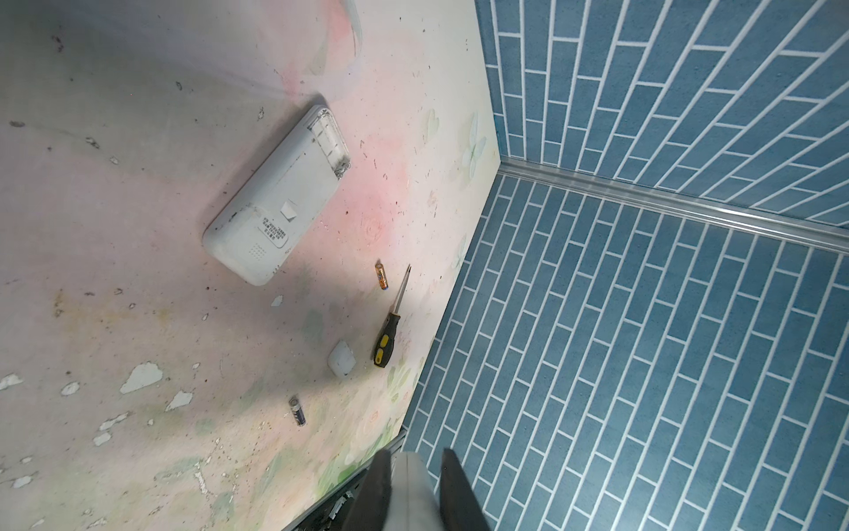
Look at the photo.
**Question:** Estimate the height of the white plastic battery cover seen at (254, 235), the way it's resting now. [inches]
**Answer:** 0.7 in

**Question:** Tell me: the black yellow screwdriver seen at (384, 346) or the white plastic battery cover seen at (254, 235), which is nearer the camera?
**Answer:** The white plastic battery cover

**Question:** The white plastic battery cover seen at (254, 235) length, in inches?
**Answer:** 5.3 in

